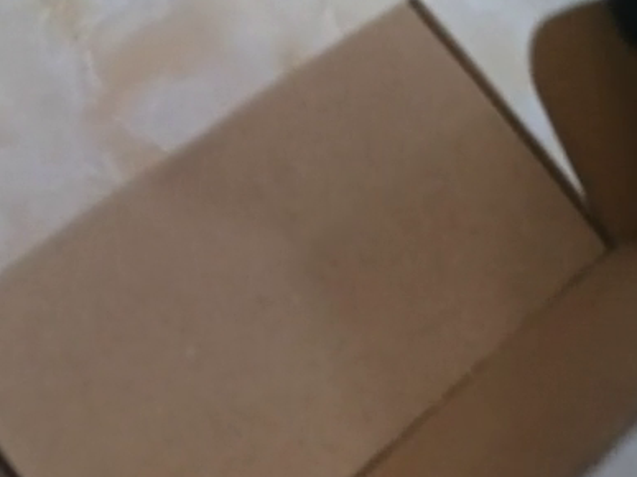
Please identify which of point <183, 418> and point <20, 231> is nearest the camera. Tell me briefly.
From the camera's viewpoint, the closer of point <183, 418> and point <20, 231> is point <183, 418>.
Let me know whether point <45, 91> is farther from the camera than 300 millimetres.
Nope
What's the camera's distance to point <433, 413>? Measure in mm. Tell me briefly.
Along the camera's viewing axis, point <433, 413> is 131 millimetres out.
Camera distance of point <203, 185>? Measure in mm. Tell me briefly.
The distance from the camera to point <203, 185> is 135 millimetres.
